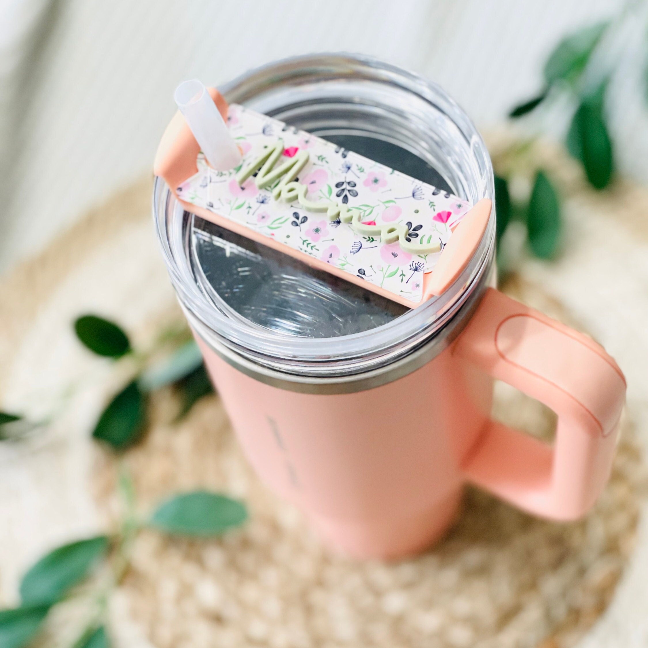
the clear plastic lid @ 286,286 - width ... 103 millimeters
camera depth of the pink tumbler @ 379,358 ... 348 millimeters
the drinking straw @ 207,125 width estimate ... 10 millimeters
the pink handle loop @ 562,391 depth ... 347 millimeters
